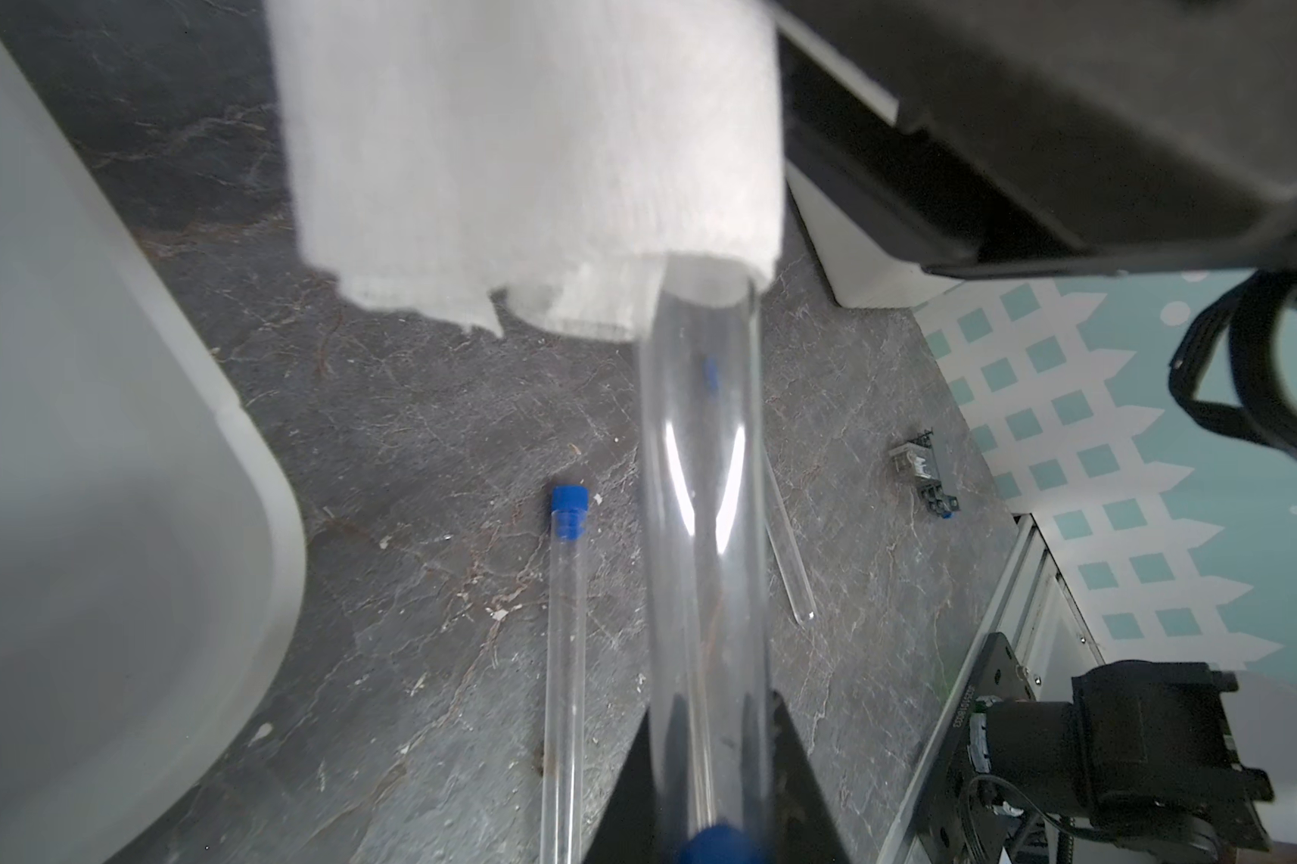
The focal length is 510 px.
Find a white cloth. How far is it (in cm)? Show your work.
Pixel: (530, 143)
Edges: (289, 166), (782, 166)
Size in pixels = 782 - 289 = 493 px
Real size ≈ 5.3 cm
Depth = focal length × real size / size in pixels = 510 × 5.3 / 493 = 5.5 cm
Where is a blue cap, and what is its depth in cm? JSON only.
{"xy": [570, 496], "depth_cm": 22.4}
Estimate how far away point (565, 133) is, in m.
0.050
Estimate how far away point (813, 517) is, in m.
0.342
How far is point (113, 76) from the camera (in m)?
0.174
